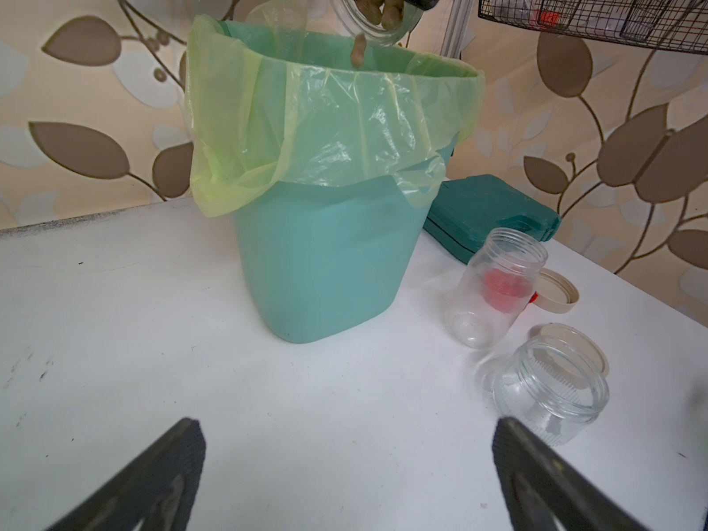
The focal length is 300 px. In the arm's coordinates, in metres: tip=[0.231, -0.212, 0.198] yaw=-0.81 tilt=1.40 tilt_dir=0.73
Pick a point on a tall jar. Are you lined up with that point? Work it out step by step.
Tall jar: at (493, 294)
Spot straight below the gripper: below the picture
Offset right in the picture: about 0.174 m
Offset up in the picture: about 0.193 m
Picture right, in the arm's axes = (cos(yaw), sin(yaw)) = (cos(-0.81), sin(-0.81)) = (0.689, -0.724)
Picture up, in the arm's axes = (-sin(yaw), cos(yaw)) = (0.724, 0.689)
Move = offset right * picture right + offset up * picture up = 0.174 * (0.689, -0.724) + 0.193 * (0.724, 0.689) = (0.260, 0.007) m
New position = tip + move = (0.231, -0.212) + (0.260, 0.007) = (0.491, -0.205) m
Distance to move = sqrt(0.260^2 + 0.007^2) = 0.260 m
Lined up (within 0.02 m)? 0.260 >= 0.02, so no
